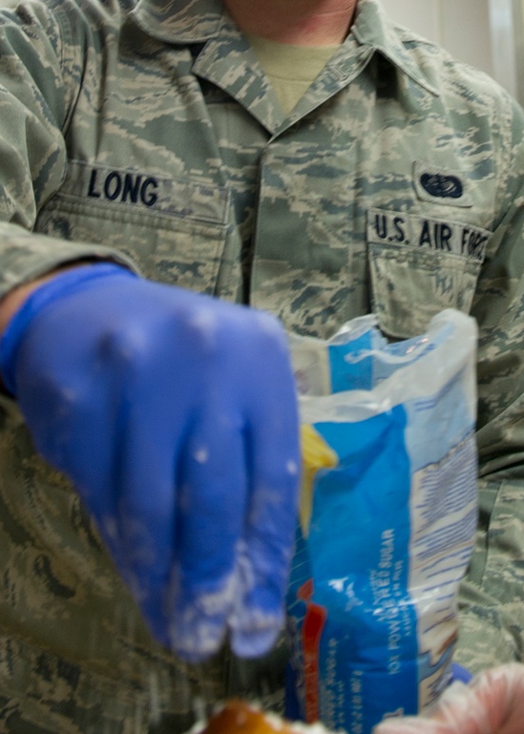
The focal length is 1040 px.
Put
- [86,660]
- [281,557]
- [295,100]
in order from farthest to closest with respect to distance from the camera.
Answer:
[295,100] > [86,660] > [281,557]

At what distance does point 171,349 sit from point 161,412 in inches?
1.2

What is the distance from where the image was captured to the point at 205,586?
52 cm

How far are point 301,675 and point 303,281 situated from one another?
0.41 metres

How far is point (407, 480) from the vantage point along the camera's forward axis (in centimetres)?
81

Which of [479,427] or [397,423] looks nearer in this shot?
[397,423]

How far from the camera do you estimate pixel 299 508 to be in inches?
32.6

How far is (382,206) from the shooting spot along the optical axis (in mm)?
1117

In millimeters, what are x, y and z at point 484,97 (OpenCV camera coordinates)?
(263, -319, 1229)

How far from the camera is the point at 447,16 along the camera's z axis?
18.8ft

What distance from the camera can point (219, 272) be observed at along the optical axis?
1.06 meters

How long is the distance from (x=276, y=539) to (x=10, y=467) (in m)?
0.52

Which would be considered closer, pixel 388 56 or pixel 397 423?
pixel 397 423

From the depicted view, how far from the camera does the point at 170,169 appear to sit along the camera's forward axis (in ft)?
3.49

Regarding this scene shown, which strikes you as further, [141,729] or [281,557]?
[141,729]

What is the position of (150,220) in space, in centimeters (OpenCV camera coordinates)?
(-11, -15, 105)

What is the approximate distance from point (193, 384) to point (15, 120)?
52 cm

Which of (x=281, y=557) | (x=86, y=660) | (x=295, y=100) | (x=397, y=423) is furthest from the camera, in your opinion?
(x=295, y=100)

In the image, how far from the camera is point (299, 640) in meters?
0.85

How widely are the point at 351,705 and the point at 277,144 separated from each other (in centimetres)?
56

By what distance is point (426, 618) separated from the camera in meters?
0.82

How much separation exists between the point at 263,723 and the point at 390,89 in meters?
0.79

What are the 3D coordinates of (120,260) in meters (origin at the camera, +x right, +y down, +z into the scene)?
(-0.09, -0.06, 0.62)
